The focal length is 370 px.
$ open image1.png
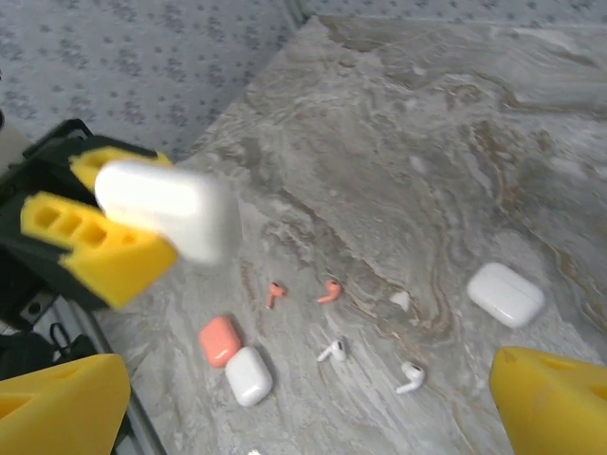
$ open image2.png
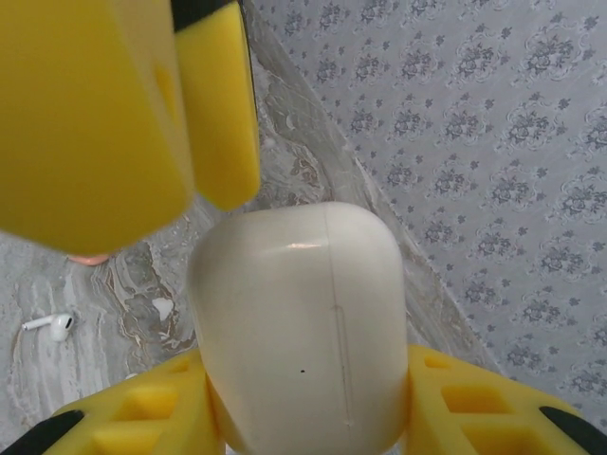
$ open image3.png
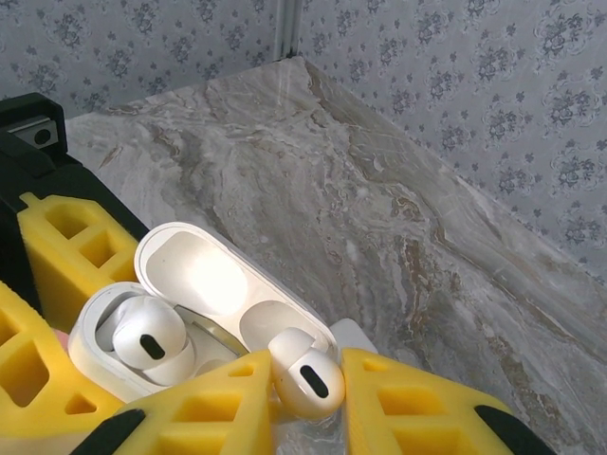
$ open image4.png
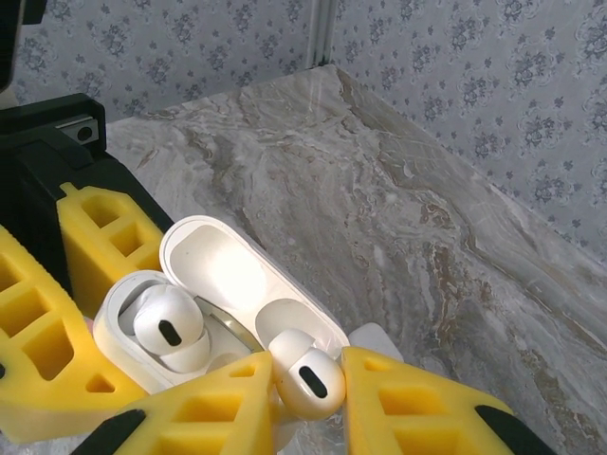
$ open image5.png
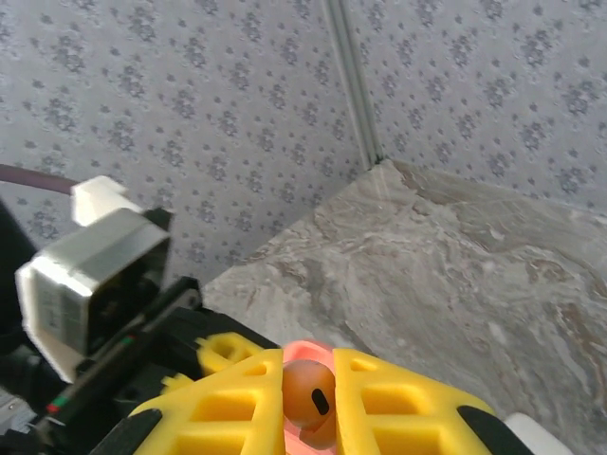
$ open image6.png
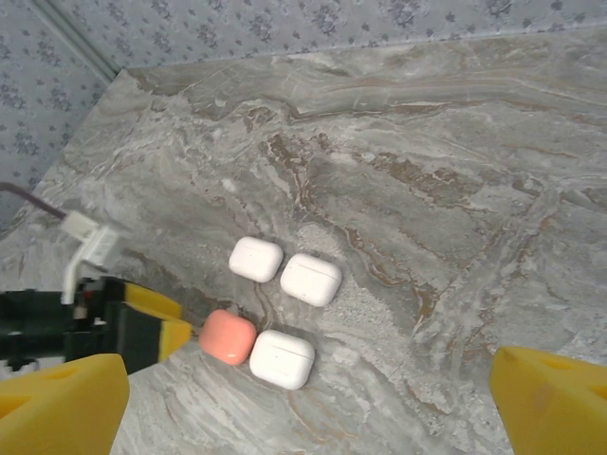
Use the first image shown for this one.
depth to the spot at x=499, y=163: 0.416 m
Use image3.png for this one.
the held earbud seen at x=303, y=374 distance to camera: 0.081 m
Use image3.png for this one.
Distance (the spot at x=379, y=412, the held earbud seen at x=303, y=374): 0.023 m
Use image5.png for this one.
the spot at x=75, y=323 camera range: 0.124 m
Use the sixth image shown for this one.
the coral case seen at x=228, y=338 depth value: 0.359 m
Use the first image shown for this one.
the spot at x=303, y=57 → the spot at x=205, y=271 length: 0.454 m
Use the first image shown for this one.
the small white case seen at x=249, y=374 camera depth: 0.395 m
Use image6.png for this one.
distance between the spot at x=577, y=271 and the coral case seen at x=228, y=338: 0.310 m
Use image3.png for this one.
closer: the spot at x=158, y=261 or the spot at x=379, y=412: the spot at x=379, y=412
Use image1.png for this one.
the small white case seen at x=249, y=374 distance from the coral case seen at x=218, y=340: 0.064 m
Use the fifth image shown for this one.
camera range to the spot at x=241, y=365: 0.082 m
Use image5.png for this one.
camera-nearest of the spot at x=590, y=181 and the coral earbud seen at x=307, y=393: the coral earbud seen at x=307, y=393
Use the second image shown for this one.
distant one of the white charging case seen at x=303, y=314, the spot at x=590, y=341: the spot at x=590, y=341
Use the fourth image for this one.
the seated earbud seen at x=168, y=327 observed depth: 0.083 m
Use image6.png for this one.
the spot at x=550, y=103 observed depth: 0.382 m
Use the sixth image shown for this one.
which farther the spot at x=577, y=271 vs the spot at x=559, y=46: the spot at x=559, y=46
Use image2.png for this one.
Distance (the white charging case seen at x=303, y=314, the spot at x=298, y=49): 0.721 m
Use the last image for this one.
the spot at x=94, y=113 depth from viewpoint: 0.737 m
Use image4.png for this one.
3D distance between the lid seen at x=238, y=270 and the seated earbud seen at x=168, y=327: 0.022 m
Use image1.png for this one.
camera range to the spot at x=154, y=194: 0.138 m
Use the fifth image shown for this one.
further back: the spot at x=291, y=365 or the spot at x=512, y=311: the spot at x=512, y=311
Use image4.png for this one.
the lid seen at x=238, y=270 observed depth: 0.096 m
